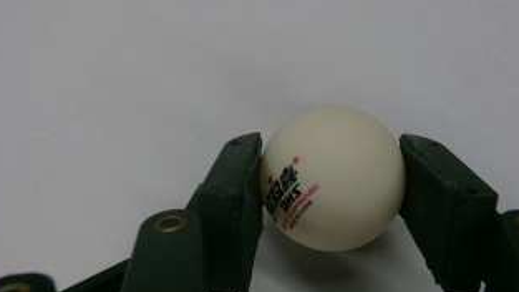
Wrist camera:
- how wide the white table tennis ball is? Use millimetres. No need to be exact. Digits only.
= 31
- Where along the depth axis is the white table tennis ball, counting from the camera? Use millimetres. No need to be exact. Digits only.
= 71
